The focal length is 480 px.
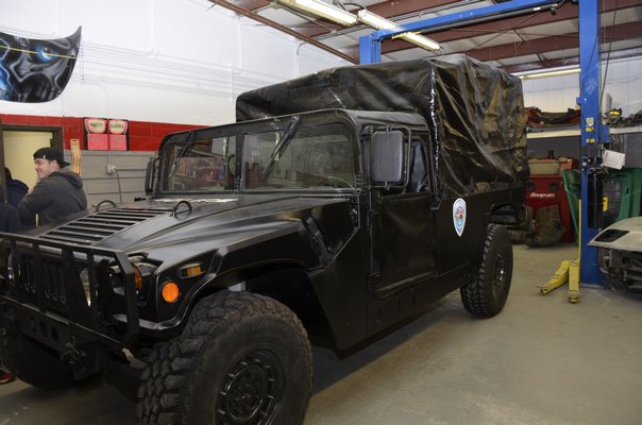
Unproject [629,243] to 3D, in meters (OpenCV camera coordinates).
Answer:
(3.22, 0.33, 4.97)

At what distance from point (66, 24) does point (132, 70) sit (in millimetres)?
1069

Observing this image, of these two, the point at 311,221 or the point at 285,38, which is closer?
the point at 311,221

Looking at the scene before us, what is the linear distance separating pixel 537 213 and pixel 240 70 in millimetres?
6391

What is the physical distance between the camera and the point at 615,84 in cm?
1298

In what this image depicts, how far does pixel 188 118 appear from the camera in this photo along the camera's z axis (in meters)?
8.24

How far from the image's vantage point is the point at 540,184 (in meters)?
9.45

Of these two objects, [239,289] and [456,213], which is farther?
[456,213]

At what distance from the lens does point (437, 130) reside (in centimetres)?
367

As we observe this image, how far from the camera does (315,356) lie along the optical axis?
3963mm

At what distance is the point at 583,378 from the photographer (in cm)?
337

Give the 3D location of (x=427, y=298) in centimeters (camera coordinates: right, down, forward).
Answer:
(81, 65, 362)

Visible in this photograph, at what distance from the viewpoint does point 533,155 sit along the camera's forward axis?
33.4ft

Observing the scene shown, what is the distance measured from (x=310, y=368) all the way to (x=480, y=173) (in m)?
2.65

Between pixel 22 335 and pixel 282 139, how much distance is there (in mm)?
2033

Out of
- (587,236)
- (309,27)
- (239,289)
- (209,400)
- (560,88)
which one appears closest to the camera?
(209,400)

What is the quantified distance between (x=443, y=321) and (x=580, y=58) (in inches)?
142

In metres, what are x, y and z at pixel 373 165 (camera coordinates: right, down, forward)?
(0.32, -0.28, 2.86)

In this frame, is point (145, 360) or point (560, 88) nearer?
point (145, 360)

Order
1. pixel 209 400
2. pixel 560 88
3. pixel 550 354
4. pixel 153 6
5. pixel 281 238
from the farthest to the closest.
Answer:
1. pixel 560 88
2. pixel 153 6
3. pixel 550 354
4. pixel 281 238
5. pixel 209 400

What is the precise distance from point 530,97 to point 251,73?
9.48 meters

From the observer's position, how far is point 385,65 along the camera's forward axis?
3898 mm

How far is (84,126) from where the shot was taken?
22.0 ft
